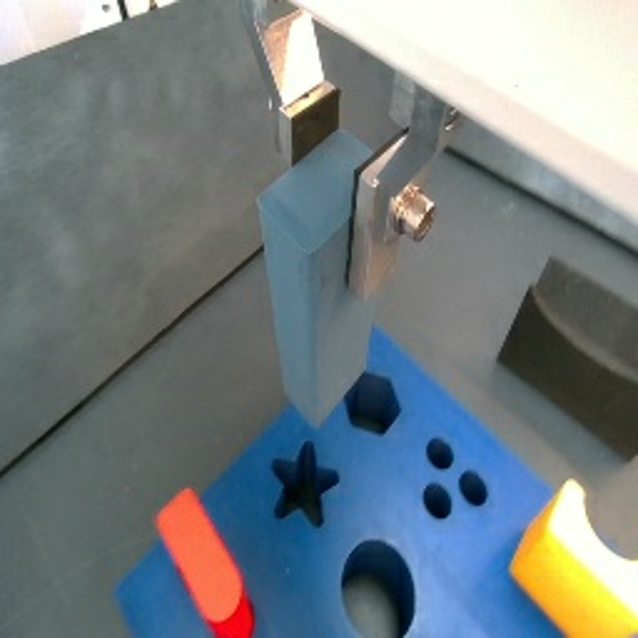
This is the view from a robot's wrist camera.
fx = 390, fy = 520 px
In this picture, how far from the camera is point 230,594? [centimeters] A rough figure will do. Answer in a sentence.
Point 230,594 is at a depth of 18 cm.
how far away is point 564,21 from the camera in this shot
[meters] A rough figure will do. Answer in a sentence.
Seen from the camera, point 564,21 lies at a depth of 0.06 m.
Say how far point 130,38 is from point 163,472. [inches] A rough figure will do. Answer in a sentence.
The straight-line distance between point 130,38 and point 163,472 is 12 in.
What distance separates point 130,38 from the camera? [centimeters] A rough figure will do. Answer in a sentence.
Looking through the camera, point 130,38 is about 37 cm away.
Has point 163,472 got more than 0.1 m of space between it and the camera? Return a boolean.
true
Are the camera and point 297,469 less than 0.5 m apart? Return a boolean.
true
